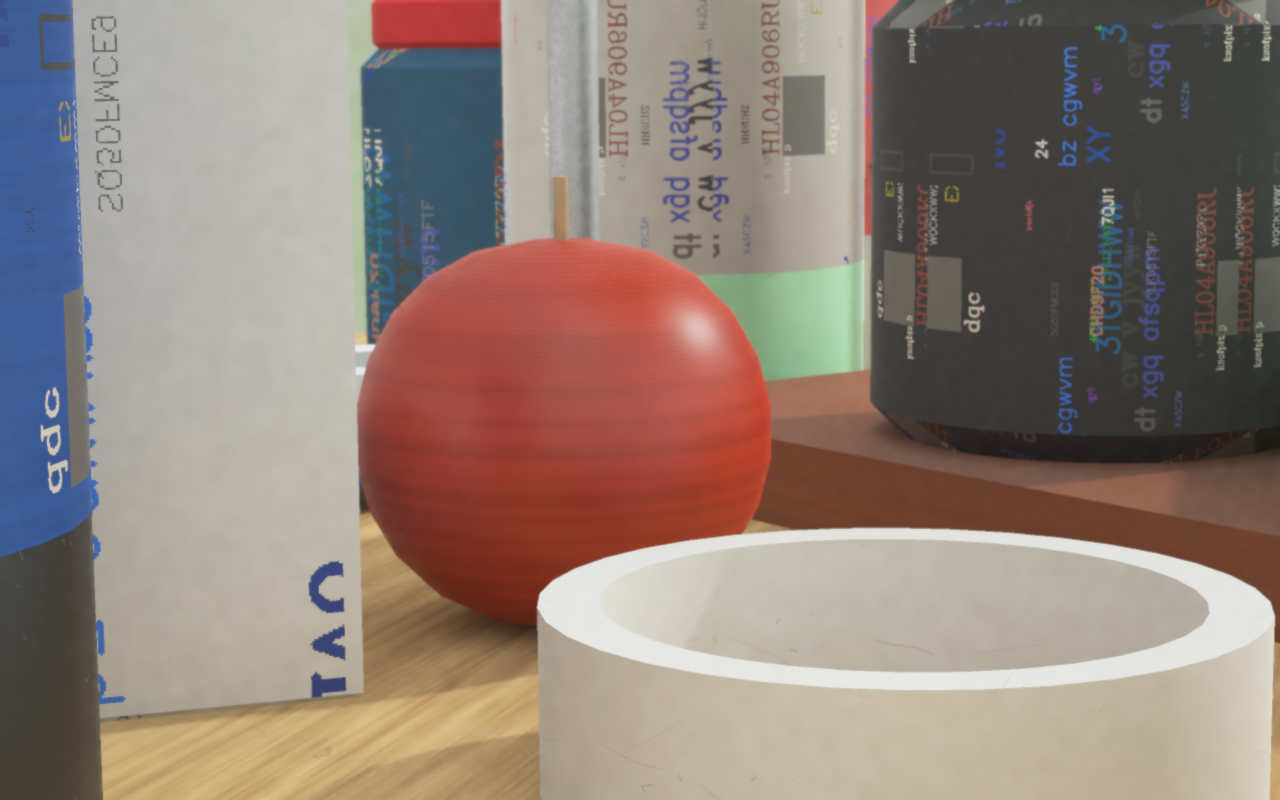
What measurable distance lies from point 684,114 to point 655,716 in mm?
307

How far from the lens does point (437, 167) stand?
701 mm

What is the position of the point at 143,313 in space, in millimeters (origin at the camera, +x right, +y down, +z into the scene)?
(-68, -12, 348)

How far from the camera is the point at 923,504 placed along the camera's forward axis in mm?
458

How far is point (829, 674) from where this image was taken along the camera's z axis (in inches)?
11.07

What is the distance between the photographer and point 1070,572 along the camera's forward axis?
34.7 centimetres

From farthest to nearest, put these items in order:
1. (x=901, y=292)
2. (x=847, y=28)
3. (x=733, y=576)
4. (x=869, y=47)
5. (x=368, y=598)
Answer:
(x=869, y=47), (x=847, y=28), (x=901, y=292), (x=368, y=598), (x=733, y=576)

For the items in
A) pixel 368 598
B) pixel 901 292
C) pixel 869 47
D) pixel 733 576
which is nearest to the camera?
pixel 733 576

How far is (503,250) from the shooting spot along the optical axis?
0.402m

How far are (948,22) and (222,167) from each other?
16.1cm

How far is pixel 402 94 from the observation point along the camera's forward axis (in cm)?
70.5

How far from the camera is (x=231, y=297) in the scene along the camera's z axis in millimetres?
352

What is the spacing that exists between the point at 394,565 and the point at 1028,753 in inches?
7.96

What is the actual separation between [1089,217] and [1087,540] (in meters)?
0.060

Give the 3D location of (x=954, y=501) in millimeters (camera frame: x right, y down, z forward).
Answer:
(56, 18, 452)

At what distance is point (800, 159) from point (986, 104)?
13.5 centimetres

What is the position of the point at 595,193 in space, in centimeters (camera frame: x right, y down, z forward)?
(-0.9, -4.4, 53.5)

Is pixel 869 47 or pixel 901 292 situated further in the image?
pixel 869 47

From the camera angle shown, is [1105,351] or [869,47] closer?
[1105,351]

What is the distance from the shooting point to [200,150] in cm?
34.8

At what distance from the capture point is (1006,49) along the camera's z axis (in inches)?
17.73

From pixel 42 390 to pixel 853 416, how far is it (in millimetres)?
267

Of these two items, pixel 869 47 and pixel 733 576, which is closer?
pixel 733 576
